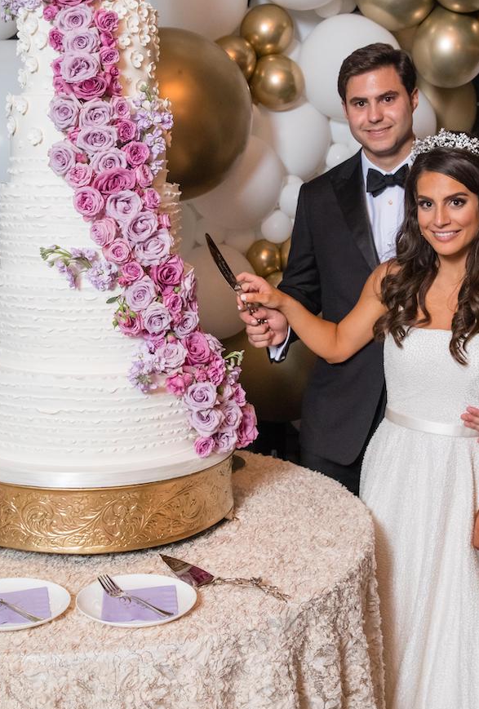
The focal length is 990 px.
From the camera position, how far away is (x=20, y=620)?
1.69 m

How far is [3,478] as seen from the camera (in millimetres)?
1916

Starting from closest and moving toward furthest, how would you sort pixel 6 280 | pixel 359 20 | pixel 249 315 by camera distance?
pixel 6 280, pixel 249 315, pixel 359 20

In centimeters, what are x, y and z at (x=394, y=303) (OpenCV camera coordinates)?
(40, -13, 252)

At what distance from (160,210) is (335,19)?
5.37 feet

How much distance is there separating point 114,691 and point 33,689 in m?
0.12

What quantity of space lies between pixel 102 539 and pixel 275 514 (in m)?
0.46

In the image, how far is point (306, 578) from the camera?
1844 mm

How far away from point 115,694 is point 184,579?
0.31 meters

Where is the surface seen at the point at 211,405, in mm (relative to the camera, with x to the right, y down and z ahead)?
(-56, 103, 2018)

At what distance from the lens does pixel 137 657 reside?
5.21 feet

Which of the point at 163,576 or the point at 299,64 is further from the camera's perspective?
the point at 299,64

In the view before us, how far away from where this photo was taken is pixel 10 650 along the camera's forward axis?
1587 mm

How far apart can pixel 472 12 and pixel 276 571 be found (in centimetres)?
232

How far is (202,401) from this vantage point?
6.59 feet

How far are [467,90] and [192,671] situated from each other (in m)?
2.71

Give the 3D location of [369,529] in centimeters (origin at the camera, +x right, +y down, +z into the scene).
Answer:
(27, 37, 211)

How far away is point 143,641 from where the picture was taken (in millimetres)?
1617

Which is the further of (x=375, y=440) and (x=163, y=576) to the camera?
(x=375, y=440)

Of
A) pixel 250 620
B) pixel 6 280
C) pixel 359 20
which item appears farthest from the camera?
pixel 359 20

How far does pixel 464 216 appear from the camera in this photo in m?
2.37

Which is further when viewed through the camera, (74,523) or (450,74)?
(450,74)

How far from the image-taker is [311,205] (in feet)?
9.91
